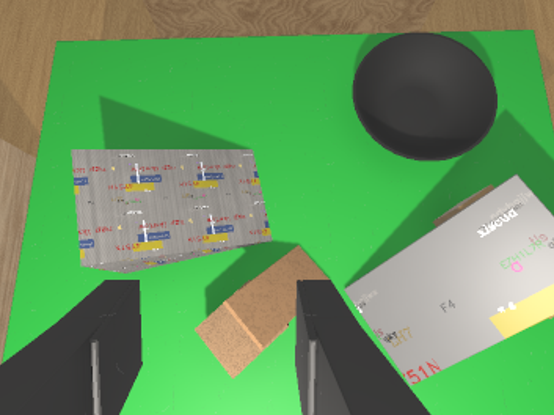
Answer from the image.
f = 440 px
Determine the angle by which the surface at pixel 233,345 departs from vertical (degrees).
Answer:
90 deg.
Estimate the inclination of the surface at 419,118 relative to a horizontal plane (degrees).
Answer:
0 deg.
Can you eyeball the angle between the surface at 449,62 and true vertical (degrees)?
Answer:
34 deg.
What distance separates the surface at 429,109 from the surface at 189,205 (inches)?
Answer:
11.5 in.
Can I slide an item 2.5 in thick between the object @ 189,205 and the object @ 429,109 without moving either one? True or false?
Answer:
True.
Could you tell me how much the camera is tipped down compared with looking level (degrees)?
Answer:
78 deg.
